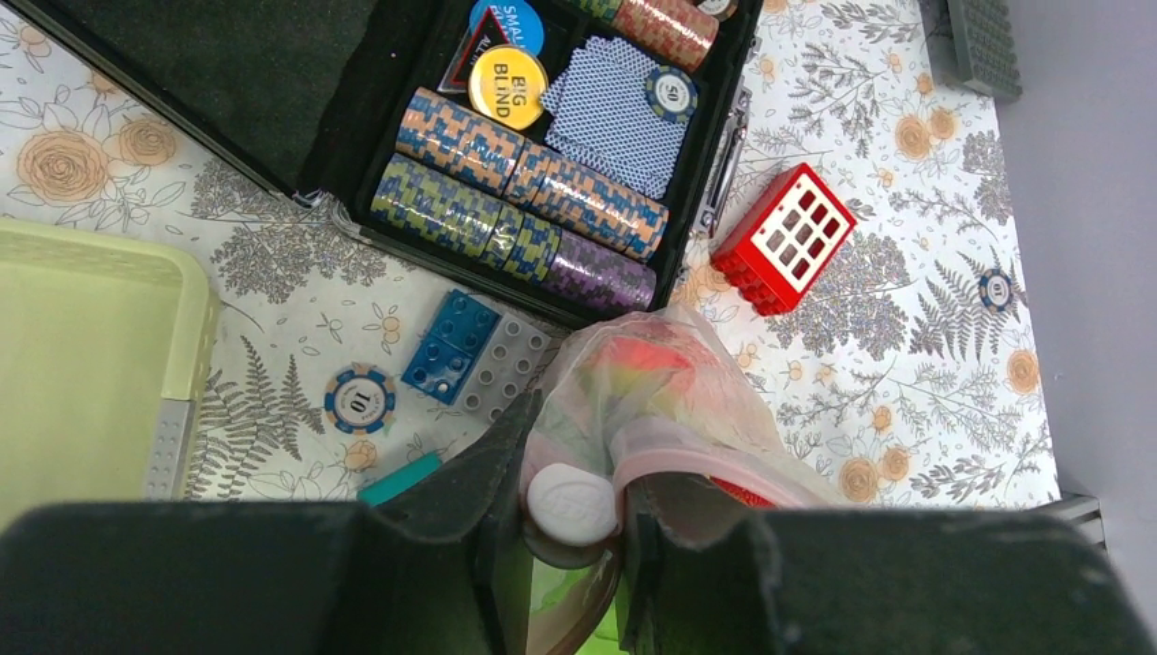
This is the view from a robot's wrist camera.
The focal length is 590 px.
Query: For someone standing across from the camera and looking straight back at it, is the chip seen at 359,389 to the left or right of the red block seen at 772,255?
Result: right
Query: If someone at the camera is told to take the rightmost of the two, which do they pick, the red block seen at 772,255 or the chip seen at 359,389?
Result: the red block
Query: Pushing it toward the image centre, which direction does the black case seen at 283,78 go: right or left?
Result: right
